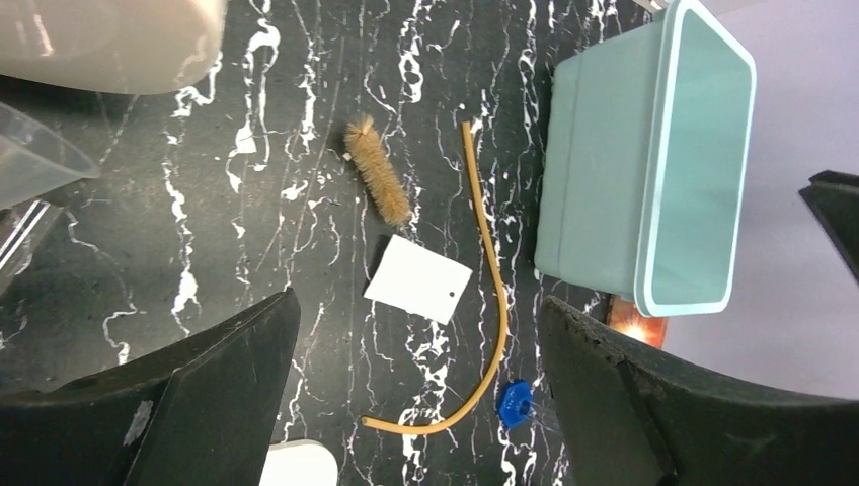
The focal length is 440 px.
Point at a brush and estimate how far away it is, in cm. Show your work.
Position in the image: (377, 184)
Edges: (352, 120), (400, 227)
Size in pixels = sqrt((400 - 352)^2 + (227 - 120)^2) = 117 px
Real size ≈ 9.6 cm
Depth = focal length * real size / size in pixels = 440 * 9.6 / 117 = 36.1 cm
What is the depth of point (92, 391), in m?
0.065
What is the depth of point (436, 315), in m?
0.420
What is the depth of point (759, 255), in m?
0.652
